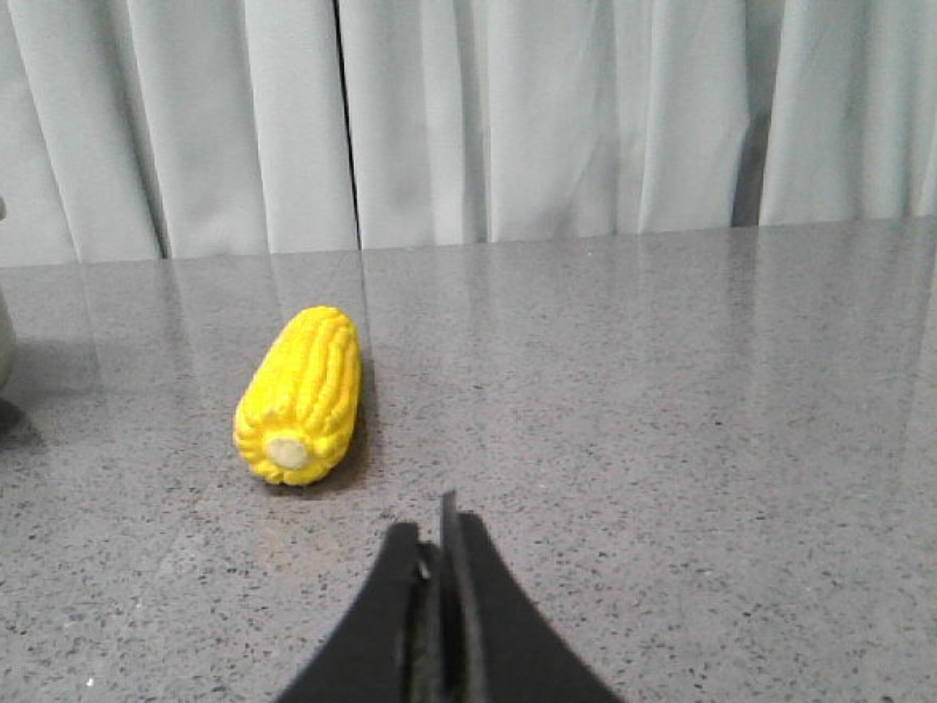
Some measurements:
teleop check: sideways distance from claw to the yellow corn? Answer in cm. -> Left by 5.8 cm.
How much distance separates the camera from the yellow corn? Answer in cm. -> Roughly 32.6 cm.
